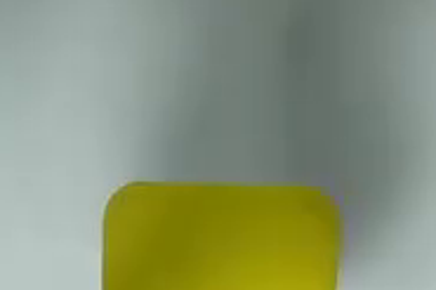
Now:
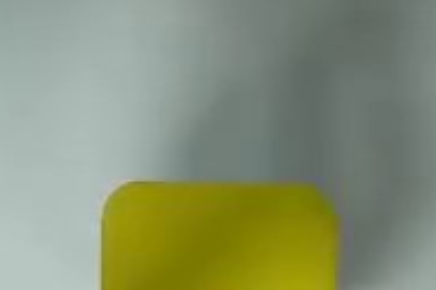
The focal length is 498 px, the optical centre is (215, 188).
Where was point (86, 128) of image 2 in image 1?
[55, 128]
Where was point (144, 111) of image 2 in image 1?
[107, 106]
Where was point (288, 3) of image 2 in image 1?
out of view
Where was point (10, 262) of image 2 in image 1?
[0, 261]
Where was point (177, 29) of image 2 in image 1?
[128, 28]
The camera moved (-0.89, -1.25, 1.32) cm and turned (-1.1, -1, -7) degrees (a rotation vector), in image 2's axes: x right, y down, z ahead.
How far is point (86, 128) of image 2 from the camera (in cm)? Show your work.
Match in image 1: (55, 128)
Lens distortion: too large to triangulate
Depth ≈ 16.8 cm
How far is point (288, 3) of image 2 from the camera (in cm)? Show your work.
Match in image 1: out of view, so can't triangulate
Depth ≈ 16.6 cm
